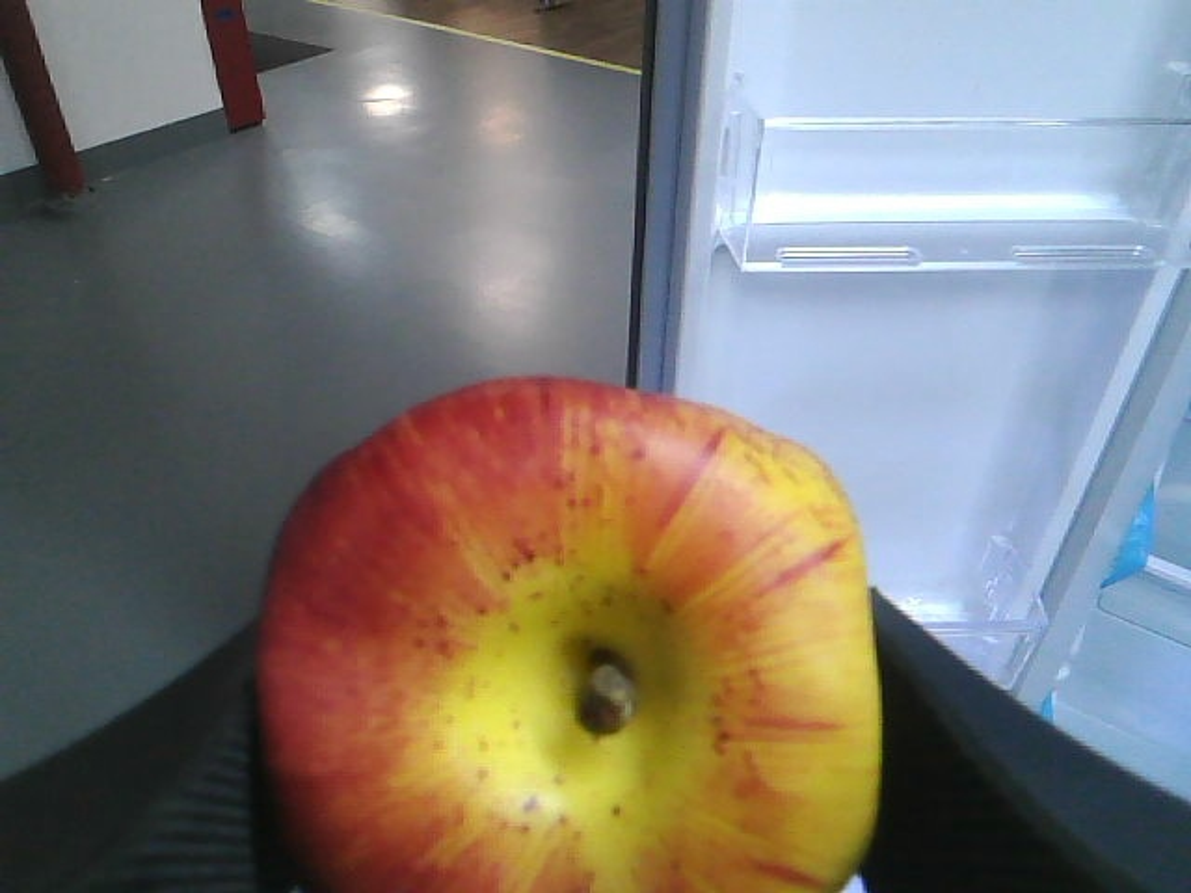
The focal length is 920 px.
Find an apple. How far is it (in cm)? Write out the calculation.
Pixel: (568, 659)
Edge pixels: (261, 635), (871, 635)
Apparent span = 871 − 261 = 610 px
True span ≈ 6.0 cm
Depth = focal length × true span / apparent span = 920 × 6.0 / 610 = 9.0 cm
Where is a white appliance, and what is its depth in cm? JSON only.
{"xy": [916, 246], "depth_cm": 53.7}
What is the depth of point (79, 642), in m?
1.659
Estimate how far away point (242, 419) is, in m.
2.193
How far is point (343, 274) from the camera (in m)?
2.769
